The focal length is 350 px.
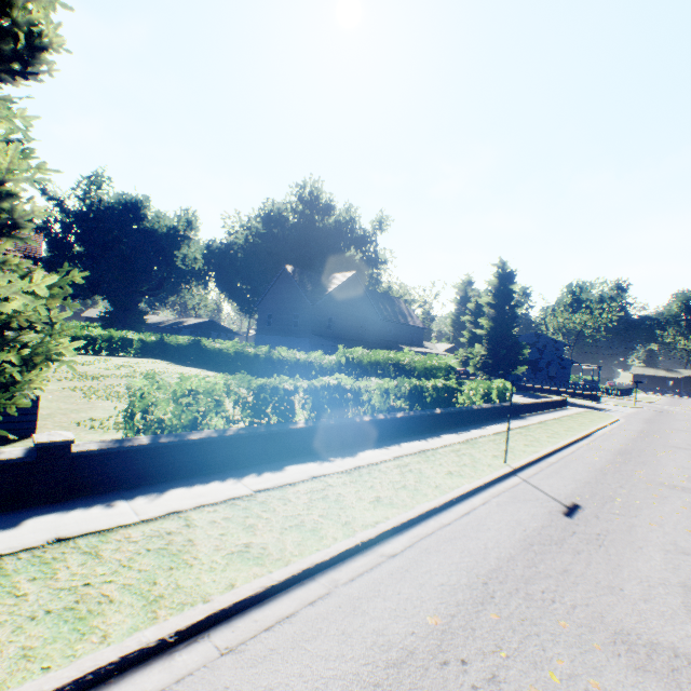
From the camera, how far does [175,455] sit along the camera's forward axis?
629 centimetres

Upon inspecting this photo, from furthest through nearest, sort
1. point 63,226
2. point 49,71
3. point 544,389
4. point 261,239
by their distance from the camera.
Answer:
point 63,226 → point 261,239 → point 544,389 → point 49,71

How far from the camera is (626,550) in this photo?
18.0 ft

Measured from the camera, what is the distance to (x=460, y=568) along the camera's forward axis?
456cm

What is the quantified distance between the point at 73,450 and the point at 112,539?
1769 millimetres

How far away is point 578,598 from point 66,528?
252 inches

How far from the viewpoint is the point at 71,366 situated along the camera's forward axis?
6098 mm

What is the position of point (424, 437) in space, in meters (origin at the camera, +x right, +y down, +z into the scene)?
(2.62, 3.05, 11.41)

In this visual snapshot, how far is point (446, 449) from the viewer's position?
399 inches

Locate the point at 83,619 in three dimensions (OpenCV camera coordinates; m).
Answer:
(-2.31, 2.42, 3.05)

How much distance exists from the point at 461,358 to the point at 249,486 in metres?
60.2

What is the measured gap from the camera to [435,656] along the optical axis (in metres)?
3.16

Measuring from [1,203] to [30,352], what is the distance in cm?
225

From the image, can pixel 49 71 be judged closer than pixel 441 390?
Yes

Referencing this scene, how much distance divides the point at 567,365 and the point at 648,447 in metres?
50.1

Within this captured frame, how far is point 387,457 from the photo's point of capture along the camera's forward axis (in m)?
8.82

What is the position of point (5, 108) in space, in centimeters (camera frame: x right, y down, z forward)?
(-521, -363, 530)

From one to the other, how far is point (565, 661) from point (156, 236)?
70.4 metres

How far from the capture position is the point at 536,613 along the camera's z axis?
3850mm

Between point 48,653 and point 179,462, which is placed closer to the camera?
point 48,653

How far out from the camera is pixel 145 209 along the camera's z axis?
191 feet

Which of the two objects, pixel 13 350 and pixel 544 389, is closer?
pixel 13 350

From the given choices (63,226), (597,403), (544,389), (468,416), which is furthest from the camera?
(63,226)
